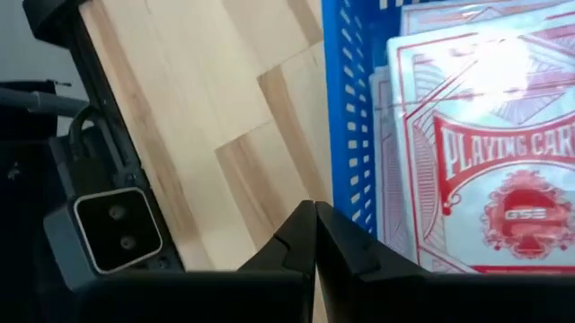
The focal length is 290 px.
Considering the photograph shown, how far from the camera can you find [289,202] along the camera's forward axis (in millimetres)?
166

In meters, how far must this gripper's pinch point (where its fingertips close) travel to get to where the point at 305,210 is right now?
0.015

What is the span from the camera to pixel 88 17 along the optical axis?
20.3cm

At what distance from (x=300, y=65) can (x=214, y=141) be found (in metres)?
0.068

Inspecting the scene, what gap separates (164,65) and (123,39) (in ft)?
0.129

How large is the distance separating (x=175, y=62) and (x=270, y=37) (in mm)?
65

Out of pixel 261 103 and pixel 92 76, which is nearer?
pixel 261 103

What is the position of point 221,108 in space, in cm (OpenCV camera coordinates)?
(-4.0, -3.4, 17.5)

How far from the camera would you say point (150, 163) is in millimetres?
194

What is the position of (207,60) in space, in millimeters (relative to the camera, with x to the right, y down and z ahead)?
(-48, -63, 176)

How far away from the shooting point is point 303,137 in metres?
0.161

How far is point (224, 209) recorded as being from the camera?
0.179 m

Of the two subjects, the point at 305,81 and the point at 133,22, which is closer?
the point at 305,81

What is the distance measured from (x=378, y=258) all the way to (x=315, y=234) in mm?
20

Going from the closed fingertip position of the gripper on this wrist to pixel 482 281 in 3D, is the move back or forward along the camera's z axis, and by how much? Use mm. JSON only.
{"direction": "back", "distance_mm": 75}

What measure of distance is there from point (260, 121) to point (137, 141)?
9.2 centimetres

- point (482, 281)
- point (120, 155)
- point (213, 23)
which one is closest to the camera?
point (482, 281)

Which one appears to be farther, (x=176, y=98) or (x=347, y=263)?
(x=176, y=98)

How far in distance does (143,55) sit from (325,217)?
17.2cm

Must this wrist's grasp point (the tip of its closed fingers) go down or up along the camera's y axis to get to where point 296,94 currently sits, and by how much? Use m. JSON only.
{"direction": "up", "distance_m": 0.057}

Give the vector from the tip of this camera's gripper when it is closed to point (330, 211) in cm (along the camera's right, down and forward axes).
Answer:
(0.3, -0.3, -1.5)

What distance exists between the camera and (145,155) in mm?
195

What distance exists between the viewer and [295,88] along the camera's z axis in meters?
0.161

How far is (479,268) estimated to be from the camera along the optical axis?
0.101 m

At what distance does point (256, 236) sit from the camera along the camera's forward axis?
0.571 ft

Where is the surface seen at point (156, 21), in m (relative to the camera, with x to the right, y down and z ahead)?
(-0.084, -0.092, 0.186)

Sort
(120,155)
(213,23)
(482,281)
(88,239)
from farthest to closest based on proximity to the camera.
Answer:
1. (120,155)
2. (213,23)
3. (88,239)
4. (482,281)
